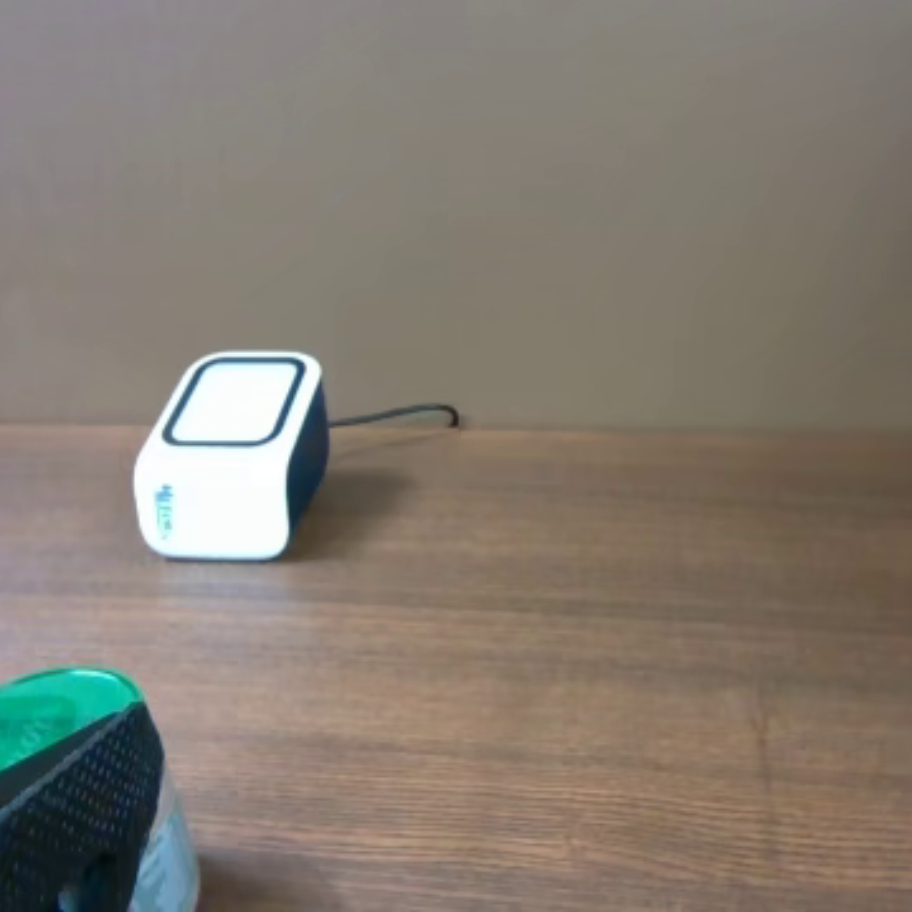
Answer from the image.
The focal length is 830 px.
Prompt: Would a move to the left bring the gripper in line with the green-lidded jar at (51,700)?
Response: Yes

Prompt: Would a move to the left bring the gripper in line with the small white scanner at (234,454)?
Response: Yes

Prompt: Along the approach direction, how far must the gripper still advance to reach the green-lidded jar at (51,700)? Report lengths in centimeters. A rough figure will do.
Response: About 12 cm.

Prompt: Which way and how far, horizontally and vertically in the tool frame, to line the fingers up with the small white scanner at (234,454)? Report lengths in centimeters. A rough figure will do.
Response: It's 18 cm left and 12 cm down in the gripper's frame.

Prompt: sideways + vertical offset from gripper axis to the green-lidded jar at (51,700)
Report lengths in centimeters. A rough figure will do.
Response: To line the gripper up with the green-lidded jar at (51,700) in its own frame, it should move 16 cm left and 10 cm down.

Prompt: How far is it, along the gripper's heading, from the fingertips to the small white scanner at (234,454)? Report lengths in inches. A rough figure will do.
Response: Estimated 14 in.

